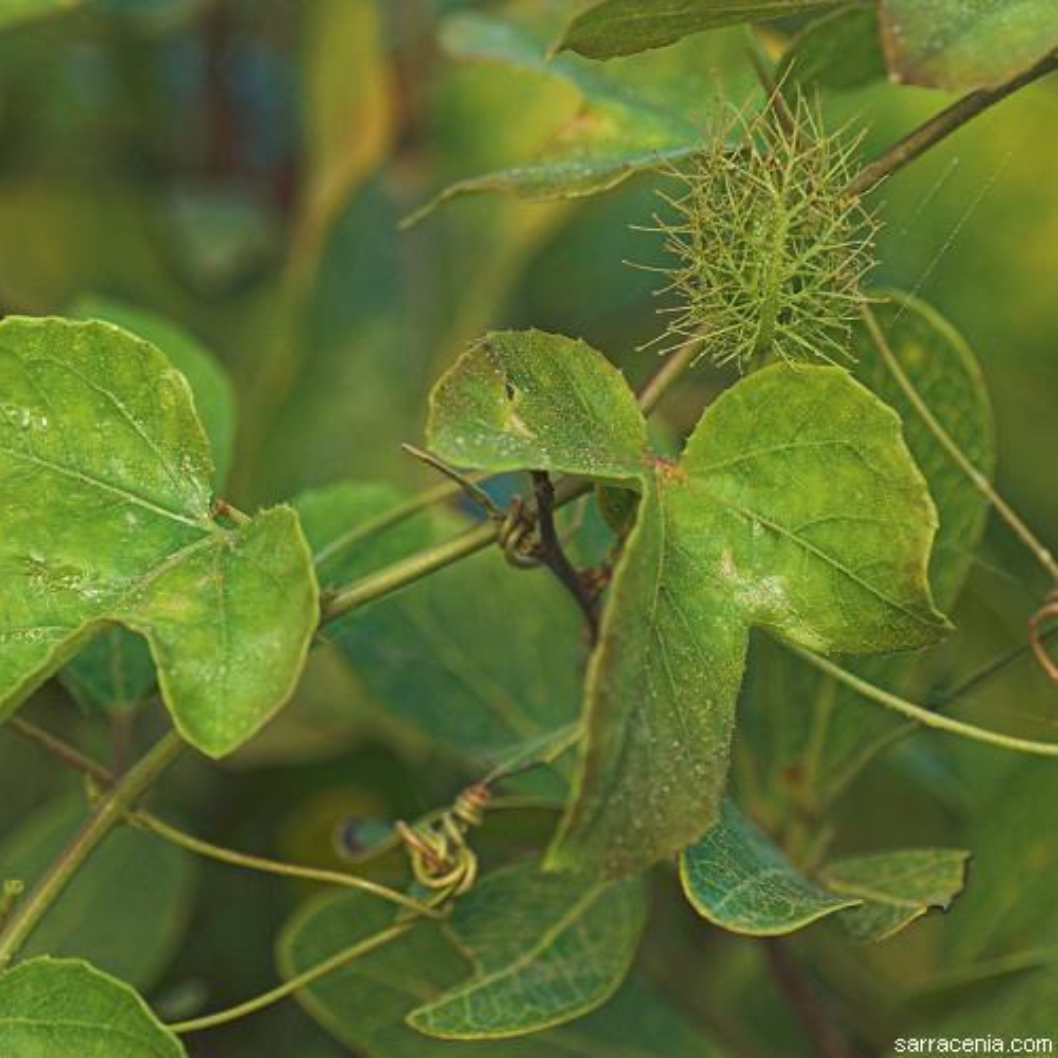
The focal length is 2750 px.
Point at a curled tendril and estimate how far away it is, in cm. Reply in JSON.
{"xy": [447, 845], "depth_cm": 32.5}
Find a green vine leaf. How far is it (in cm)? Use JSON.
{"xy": [53, 576], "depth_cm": 30.0}
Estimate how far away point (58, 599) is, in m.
0.298
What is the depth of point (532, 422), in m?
0.289
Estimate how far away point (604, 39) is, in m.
0.304
